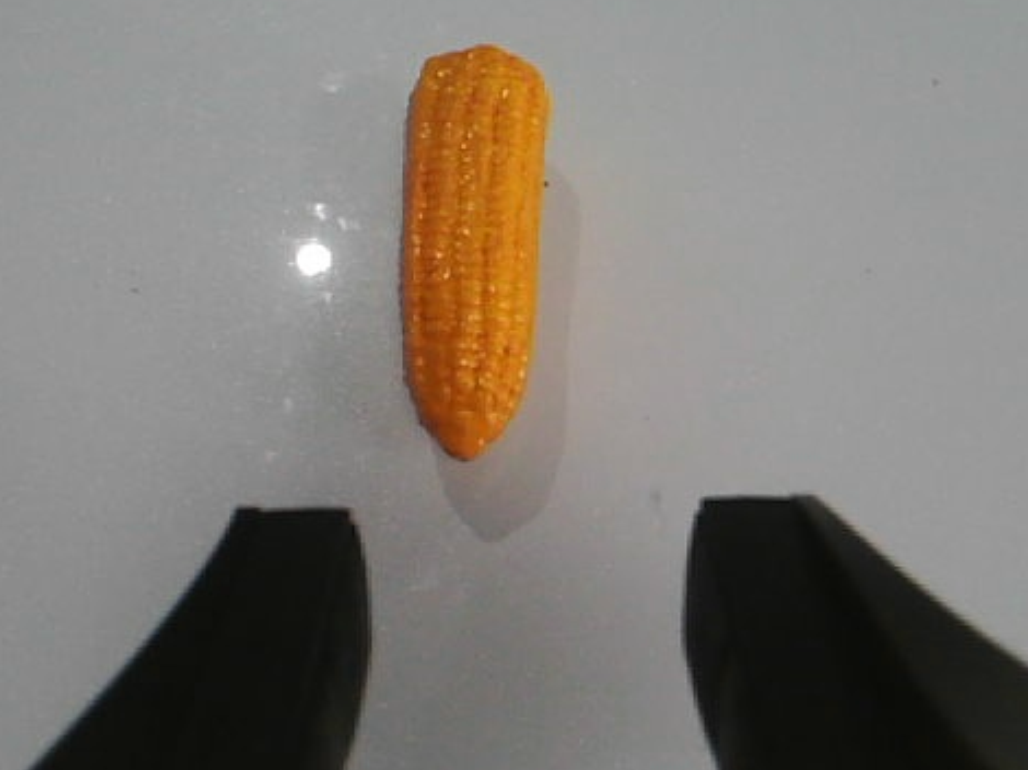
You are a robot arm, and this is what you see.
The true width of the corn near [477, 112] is 4 centimeters.
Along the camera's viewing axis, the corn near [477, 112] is 33 centimeters out.
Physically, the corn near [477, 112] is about 13 centimeters in length.
